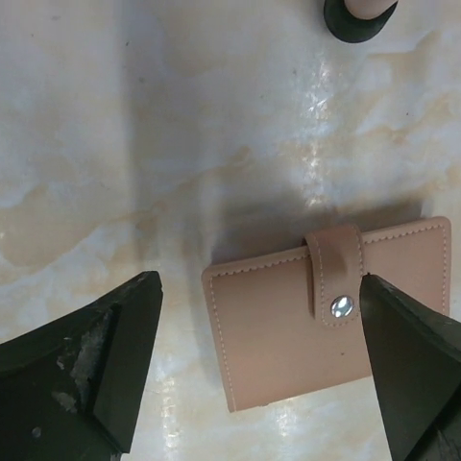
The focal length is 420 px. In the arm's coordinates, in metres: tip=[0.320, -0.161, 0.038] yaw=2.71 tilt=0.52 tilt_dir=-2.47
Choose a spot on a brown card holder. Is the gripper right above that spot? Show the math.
Brown card holder: at (279, 295)
Spot straight below the gripper: (252, 274)
Error right in the image ≈ 0.011 m
Error up in the image ≈ -0.010 m
Image right, in the arm's axes = (cos(yaw), sin(yaw)) = (cos(2.71), sin(2.71)) = (-0.908, 0.418)
Image up, in the arm's axes = (-sin(yaw), cos(yaw)) = (-0.418, -0.908)
Move = error right * image right + error up * image up = 0.011 * (-0.908, 0.418) + (-0.010) * (-0.418, -0.908) = (-0.006, 0.014) m
New position = tip + move = (0.320, -0.161) + (-0.006, 0.014) = (0.314, -0.147) m
Length of the move = sqrt((-0.006)^2 + 0.014^2) = 0.015 m
Lined up (within 0.02 m)? 0.015 < 0.02, so yes
